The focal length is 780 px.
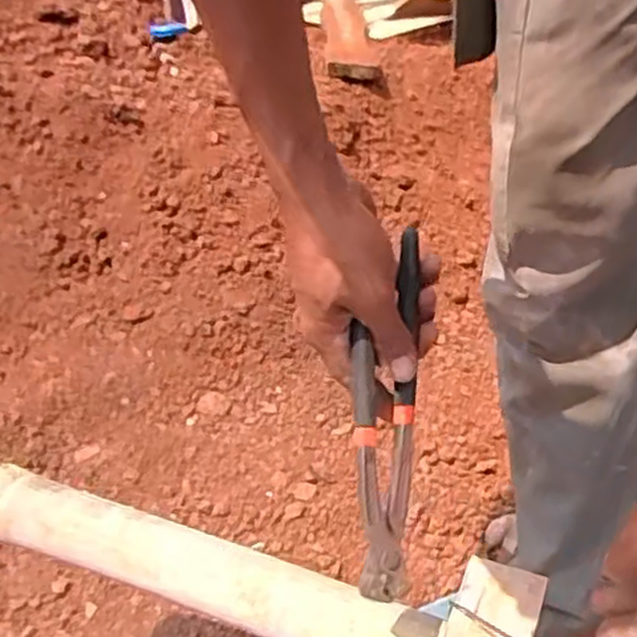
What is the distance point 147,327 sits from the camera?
1086mm

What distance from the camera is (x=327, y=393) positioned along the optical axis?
102.4cm

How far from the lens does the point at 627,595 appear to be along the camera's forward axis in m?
0.442

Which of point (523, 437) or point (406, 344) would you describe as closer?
point (406, 344)

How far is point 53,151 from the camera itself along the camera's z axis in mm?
1372

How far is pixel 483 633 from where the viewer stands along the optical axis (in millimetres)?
469

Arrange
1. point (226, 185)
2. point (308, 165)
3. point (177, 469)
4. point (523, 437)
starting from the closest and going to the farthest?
point (308, 165) → point (523, 437) → point (177, 469) → point (226, 185)

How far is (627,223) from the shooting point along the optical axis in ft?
1.635

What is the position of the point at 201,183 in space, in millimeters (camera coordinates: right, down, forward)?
(-171, -198, 1239)

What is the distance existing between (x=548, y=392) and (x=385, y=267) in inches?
7.47

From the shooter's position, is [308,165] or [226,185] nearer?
[308,165]

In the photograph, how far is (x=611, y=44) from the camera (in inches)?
17.52

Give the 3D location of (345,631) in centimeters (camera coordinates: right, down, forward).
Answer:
(1.8, 20.9, 50.8)

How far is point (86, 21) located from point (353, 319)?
151.1cm

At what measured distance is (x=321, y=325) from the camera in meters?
0.469

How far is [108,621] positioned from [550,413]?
1.609 ft

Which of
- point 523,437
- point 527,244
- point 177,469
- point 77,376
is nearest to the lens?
point 527,244

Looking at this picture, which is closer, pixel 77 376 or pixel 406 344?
pixel 406 344

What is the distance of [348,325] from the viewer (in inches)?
18.97

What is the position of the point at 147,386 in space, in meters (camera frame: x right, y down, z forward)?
(-0.211, 0.089, 1.021)

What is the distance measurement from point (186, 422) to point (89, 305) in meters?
0.261

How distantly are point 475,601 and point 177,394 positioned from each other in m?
0.598

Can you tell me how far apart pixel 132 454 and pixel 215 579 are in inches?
17.25
